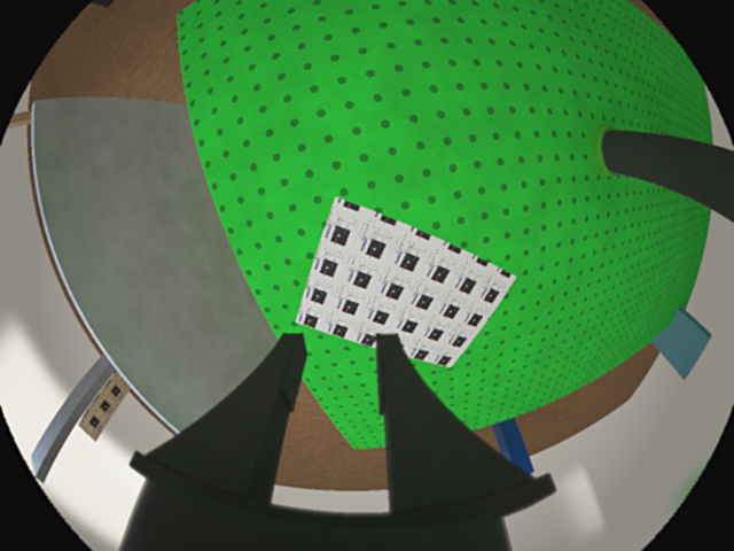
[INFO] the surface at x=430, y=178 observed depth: 27.6 cm
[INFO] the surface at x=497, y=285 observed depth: 34.1 cm
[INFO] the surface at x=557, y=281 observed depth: 33.6 cm
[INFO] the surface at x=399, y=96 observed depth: 23.2 cm
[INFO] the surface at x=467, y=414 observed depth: 50.9 cm
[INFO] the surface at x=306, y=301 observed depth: 35.9 cm
